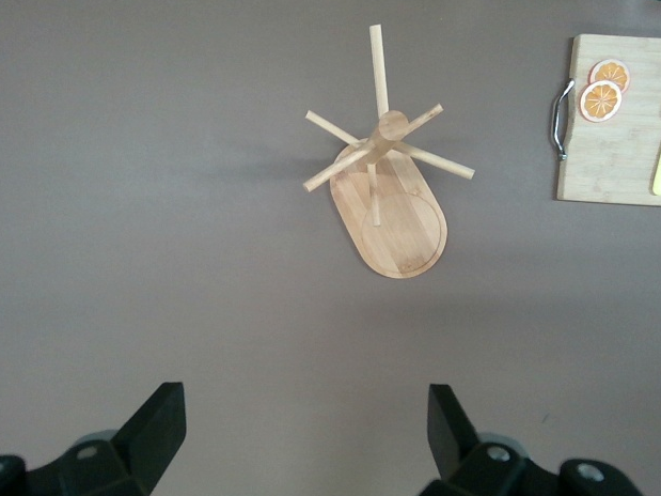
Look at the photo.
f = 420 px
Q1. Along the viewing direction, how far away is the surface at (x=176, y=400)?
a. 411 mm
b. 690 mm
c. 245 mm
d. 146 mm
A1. d

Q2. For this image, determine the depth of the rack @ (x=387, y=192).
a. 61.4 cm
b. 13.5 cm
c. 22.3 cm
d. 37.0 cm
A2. a

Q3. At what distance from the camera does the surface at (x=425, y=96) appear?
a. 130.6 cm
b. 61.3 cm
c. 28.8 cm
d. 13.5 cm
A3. b

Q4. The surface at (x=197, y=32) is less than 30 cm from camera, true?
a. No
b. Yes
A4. a

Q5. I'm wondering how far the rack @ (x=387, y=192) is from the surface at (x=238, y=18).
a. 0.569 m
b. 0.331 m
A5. b

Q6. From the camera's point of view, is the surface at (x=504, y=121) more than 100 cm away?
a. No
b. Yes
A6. a

